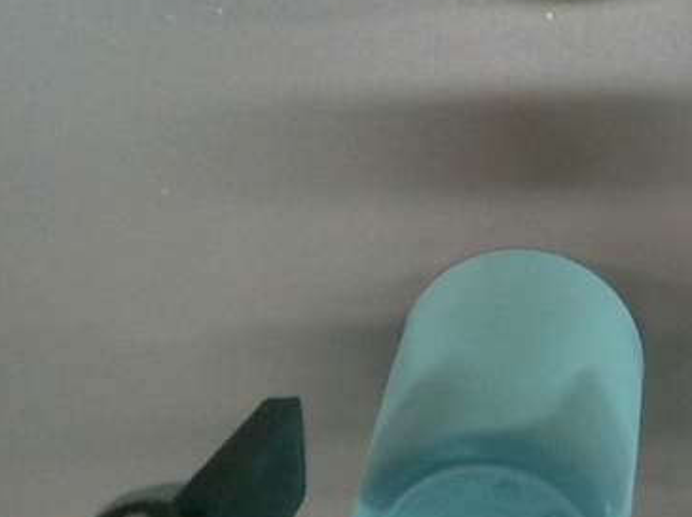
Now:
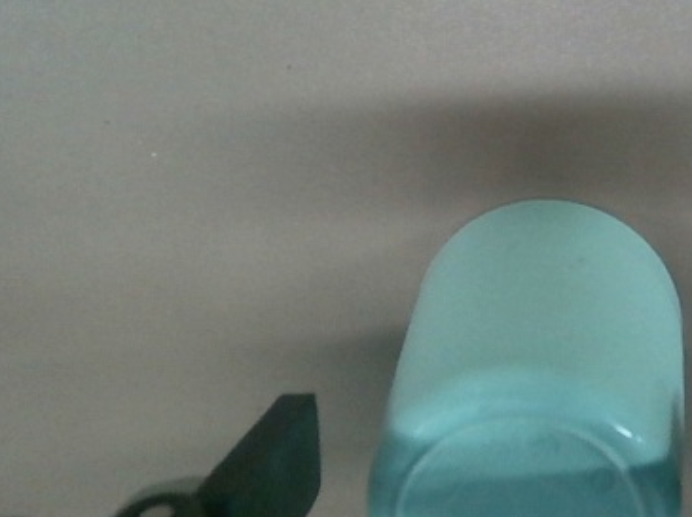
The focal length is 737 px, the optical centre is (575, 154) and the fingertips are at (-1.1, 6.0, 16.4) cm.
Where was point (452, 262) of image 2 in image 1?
[438, 305]
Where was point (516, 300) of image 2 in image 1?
[493, 354]
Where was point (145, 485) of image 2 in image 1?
[123, 489]
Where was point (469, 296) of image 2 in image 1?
[451, 345]
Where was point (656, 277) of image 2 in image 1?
[624, 334]
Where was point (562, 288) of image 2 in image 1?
[535, 344]
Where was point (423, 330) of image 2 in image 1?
[408, 369]
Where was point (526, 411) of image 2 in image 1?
[493, 461]
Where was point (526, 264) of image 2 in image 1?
[505, 317]
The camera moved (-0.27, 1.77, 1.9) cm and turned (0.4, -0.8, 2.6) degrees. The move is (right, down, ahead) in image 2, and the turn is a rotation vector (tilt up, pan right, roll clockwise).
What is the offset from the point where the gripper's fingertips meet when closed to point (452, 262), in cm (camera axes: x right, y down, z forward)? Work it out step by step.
In image 1: (438, 305)
Lens distortion: small
Corrected for the turn = (438, 305) rotated by (-0.4, 0.8, -2.6) degrees = (456, 316)
Shift in y = 316 − 262 = 54 px
Pixels from centre = 316 − 154 = 162 px
Depth = (focal length × move down − pixels from centre × move ahead) / shift = (737 × 1.77 − 162 × 1.9) / 54 = (1304.49 − 307.8) / 54 = 996.69 / 54 = 18.5 cm
Right of the camera = (x − centre x) × depth / focal length = (452 − 575) × 18.5 / 737 = -3.1 cm
Down from the camera = (y − centre y) × depth / focal length = (262 − 154) × 18.5 / 737 = 2.7 cm
Offset = (right, down, depth) − fingertips = (-3.1, 2.7, 18.5) − (-1.1, 6.0, 16.4) = (-2.0, -3.3, 2.1) cm
Between the fingers? no
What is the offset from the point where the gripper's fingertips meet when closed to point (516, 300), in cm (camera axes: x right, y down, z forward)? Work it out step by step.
In image 1: (493, 354)
Lens distortion: small
Corrected for the turn = (493, 354) rotated by (-0.4, 0.8, -2.6) degrees = (513, 363)
Shift in y = 363 − 300 = 63 px
Pixels from centre = 363 − 154 = 209 px
Depth = (focal length × move down − pixels from centre × move ahead) / shift = (737 × 1.77 − 209 × 1.9) / 63 = (1304.49 − 397.1) / 63 = 907.39 / 63 = 14.4 cm
Right of the camera = (x − centre x) × depth / focal length = (516 − 575) × 14.4 / 737 = -1.2 cm
Down from the camera = (y − centre y) × depth / focal length = (300 − 154) × 14.4 / 737 = 2.9 cm
Offset = (right, down, depth) − fingertips = (-1.2, 2.9, 14.4) − (-1.1, 6.0, 16.4) = (-0.1, -3.1, -2.0) cm
Between the fingers? no
